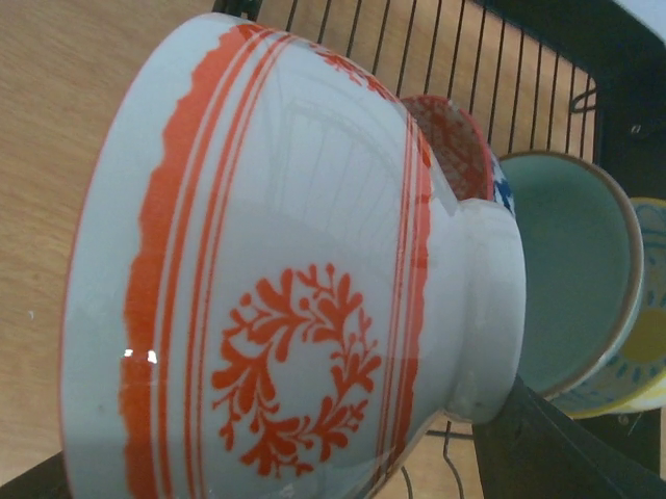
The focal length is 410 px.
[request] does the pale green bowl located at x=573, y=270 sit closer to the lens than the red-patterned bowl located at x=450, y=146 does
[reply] no
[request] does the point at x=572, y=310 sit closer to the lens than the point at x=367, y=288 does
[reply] no
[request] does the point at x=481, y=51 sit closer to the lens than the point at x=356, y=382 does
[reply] no
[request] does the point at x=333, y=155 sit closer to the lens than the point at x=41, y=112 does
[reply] yes
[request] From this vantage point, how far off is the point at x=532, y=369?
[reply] 160 millimetres
